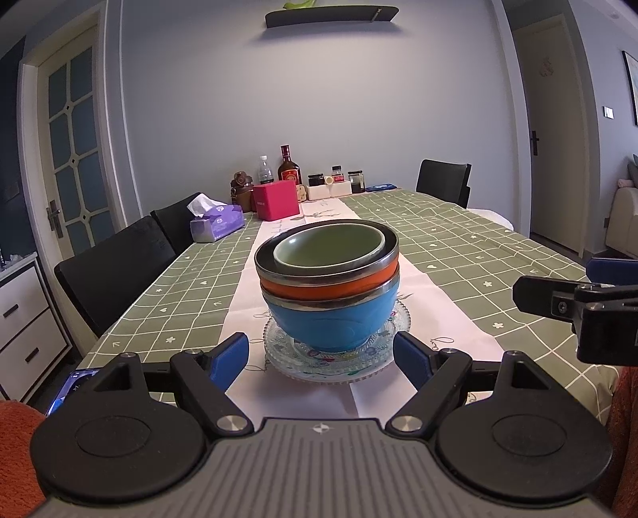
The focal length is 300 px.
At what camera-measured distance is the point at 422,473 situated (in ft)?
0.144

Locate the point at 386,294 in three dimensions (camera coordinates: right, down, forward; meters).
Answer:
(0.055, 0.023, 0.238)

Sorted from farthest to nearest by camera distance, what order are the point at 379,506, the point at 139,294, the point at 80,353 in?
the point at 80,353 > the point at 139,294 > the point at 379,506

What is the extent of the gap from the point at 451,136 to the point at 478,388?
59.95 inches

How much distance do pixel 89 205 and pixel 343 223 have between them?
1.805 meters

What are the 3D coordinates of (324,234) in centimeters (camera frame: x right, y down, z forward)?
(0.5, -3.2, 29.8)

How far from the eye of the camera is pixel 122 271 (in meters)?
0.518

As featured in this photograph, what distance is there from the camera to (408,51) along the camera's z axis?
3.700 feet

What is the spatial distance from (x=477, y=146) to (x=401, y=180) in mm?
488

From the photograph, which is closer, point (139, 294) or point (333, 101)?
point (139, 294)

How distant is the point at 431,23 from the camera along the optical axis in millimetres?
1061

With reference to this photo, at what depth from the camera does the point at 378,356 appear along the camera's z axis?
26.0 cm

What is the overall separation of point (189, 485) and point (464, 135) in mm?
1639

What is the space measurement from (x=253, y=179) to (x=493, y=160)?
1.264 meters

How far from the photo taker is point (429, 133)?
50.60 inches

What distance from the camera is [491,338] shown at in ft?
0.874

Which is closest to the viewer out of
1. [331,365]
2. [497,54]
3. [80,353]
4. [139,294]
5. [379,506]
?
[379,506]

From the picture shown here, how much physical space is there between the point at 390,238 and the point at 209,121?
4.151 feet

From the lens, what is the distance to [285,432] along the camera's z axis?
2.25 inches

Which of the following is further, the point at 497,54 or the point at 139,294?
the point at 497,54

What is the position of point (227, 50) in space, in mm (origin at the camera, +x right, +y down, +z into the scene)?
(-428, -1005, 1065)

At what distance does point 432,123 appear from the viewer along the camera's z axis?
1.268m

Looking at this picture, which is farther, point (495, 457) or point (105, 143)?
point (105, 143)
